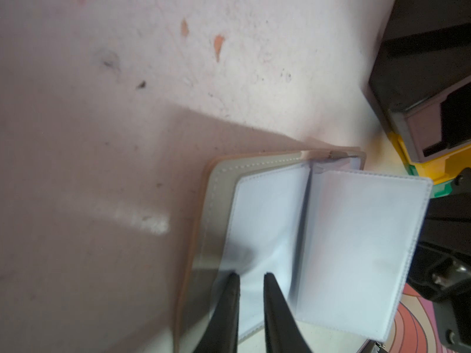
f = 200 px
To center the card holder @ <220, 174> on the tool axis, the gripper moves 11 millimetres to the left and 53 millimetres up.
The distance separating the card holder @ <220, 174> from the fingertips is 55 millimetres.
